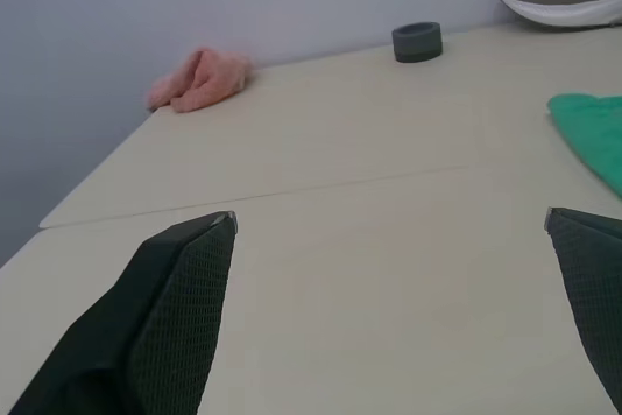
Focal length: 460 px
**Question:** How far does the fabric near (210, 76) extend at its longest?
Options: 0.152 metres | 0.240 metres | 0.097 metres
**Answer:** 0.152 metres

